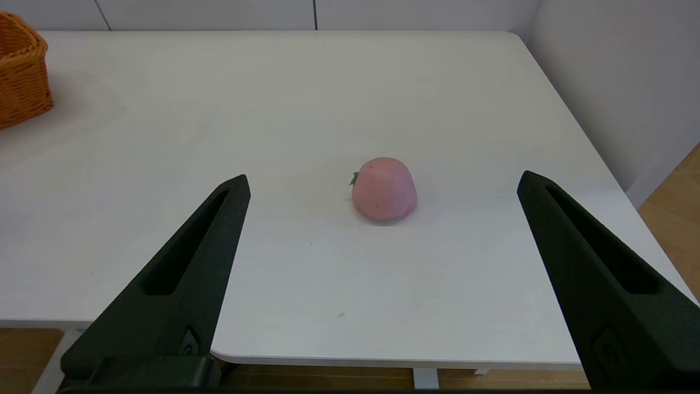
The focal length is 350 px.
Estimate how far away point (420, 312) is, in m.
0.273
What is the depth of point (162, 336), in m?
0.066
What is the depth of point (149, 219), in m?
0.343
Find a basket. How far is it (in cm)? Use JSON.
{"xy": [22, 71], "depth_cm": 42.5}
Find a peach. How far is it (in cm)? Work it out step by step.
Position in the image: (383, 189)
Opposite edges: (372, 160), (393, 221)
Size in the image = sqrt((393 - 372)^2 + (221 - 160)^2) = 65 px
Physical size ≈ 6.1 cm
Distance from the camera = focal length * physical size / size in the image = 350 * 6.1 / 65 = 32.8 cm
